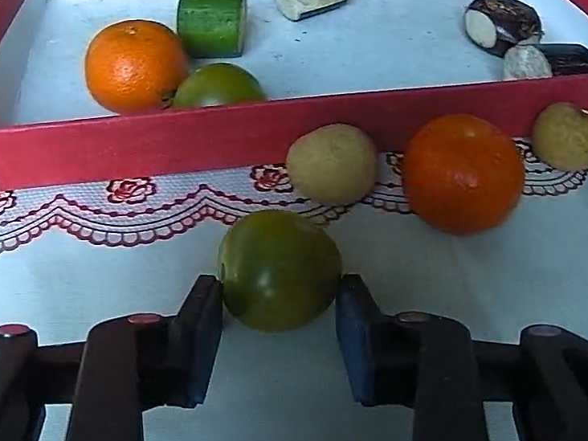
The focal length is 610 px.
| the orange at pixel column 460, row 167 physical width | 4.2 centimetres |
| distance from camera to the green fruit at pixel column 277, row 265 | 14.8 centimetres |
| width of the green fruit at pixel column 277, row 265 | 3.2 centimetres |
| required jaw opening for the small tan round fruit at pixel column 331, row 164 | 3.1 centimetres |
